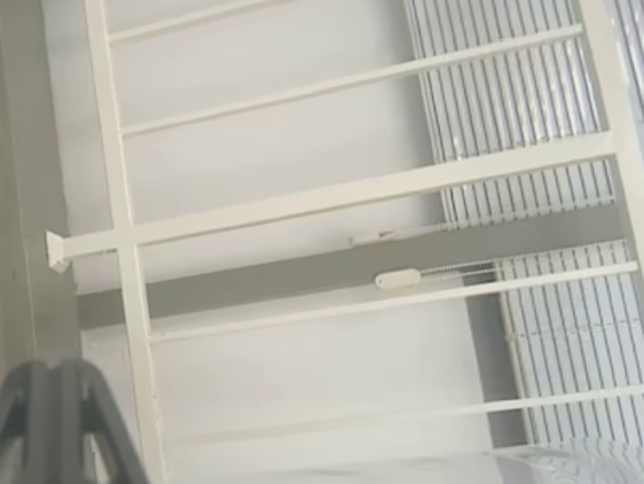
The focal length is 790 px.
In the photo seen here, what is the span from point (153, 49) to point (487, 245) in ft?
1.942

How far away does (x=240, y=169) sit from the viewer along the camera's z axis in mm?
1252

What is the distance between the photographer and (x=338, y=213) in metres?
1.268

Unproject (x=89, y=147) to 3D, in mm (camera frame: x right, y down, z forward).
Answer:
(-386, -162, 1296)

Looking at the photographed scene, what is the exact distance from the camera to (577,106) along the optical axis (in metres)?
1.276

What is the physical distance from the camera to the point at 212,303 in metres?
1.258

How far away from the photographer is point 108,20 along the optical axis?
1.275m

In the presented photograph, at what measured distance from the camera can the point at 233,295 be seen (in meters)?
1.260

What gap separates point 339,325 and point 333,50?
1.391 feet

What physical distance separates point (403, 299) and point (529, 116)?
321 millimetres

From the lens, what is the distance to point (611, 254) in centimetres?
126.0

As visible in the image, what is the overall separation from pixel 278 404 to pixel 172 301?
0.227 metres

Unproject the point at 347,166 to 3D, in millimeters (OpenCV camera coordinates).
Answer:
(34, -113, 1255)

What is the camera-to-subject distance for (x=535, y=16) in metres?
1.292

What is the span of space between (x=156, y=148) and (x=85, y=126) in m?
0.148

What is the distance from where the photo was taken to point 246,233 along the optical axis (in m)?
1.264

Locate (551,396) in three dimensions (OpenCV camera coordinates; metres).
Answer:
(0.307, 0.216, 1.239)

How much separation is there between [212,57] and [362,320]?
0.473m
